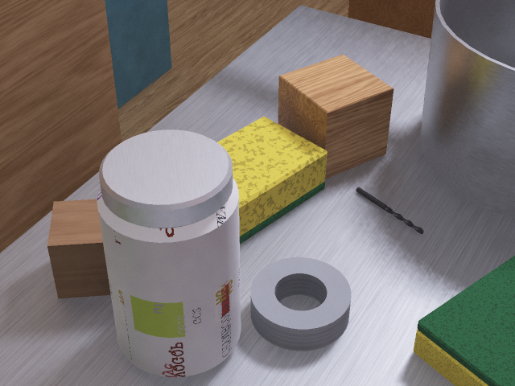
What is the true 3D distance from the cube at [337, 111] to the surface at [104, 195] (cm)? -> 22.9 cm
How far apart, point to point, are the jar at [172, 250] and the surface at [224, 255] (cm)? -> 3.3 cm
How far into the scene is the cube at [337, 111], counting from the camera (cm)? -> 59.8 cm
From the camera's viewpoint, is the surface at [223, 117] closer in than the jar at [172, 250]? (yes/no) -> no
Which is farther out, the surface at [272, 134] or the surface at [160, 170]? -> the surface at [272, 134]
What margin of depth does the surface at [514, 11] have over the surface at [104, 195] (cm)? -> 27.2 cm
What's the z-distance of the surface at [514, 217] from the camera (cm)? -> 59.6 cm
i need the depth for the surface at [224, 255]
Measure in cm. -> 43.9 cm
